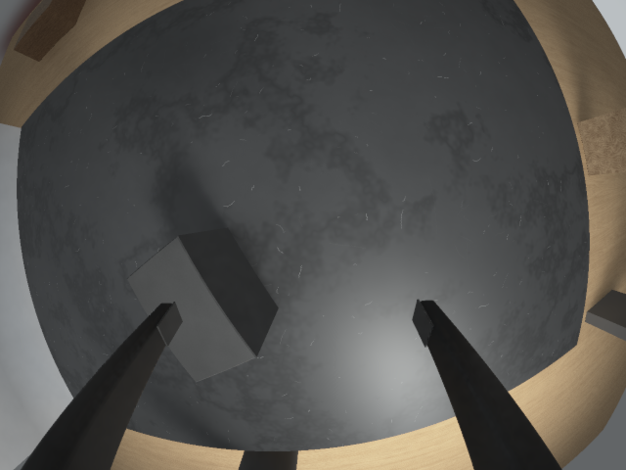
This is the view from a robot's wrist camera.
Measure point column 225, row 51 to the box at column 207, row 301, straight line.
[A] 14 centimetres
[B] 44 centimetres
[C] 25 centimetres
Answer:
C
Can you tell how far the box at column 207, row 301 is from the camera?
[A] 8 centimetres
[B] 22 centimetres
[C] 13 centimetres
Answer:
C
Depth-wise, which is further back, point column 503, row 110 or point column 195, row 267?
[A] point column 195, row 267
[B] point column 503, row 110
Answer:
B
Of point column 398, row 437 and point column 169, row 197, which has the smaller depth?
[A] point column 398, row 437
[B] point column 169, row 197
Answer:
B
